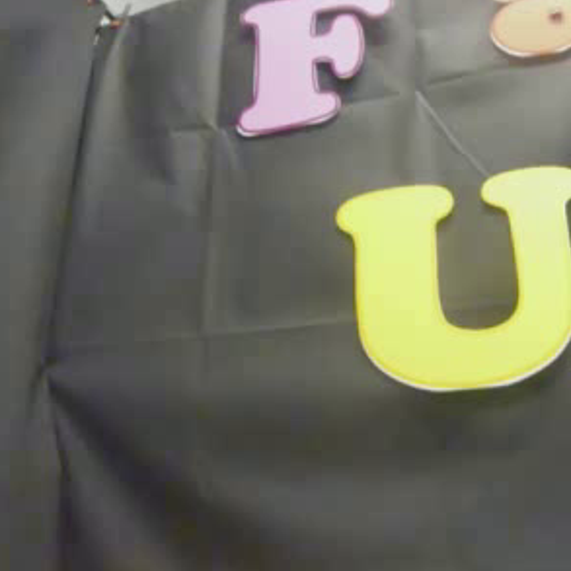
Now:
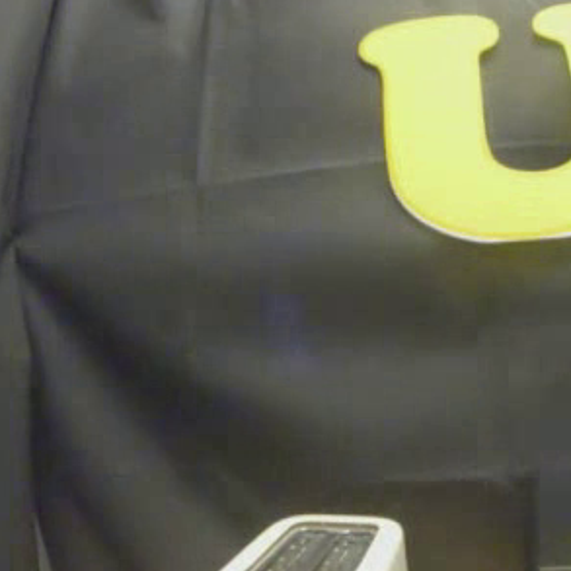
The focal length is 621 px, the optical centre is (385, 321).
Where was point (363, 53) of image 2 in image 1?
[339, 221]
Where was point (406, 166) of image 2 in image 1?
[373, 326]
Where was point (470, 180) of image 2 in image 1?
[426, 338]
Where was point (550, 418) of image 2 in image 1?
[494, 531]
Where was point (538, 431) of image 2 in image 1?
[484, 542]
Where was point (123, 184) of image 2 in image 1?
[141, 327]
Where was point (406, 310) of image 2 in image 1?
[373, 442]
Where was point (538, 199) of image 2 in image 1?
[482, 353]
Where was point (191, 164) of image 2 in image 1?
[198, 313]
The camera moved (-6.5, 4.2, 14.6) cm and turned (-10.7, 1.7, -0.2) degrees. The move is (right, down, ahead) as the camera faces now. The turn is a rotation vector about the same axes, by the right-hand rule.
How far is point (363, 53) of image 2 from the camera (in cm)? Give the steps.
Match in image 1: (339, 221)
Lens distortion: too large to triangulate
Estimated depth ≈ 71.0 cm
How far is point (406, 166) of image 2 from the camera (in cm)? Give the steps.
Match in image 1: (373, 326)
Lens distortion: too large to triangulate
Estimated depth ≈ 69.3 cm
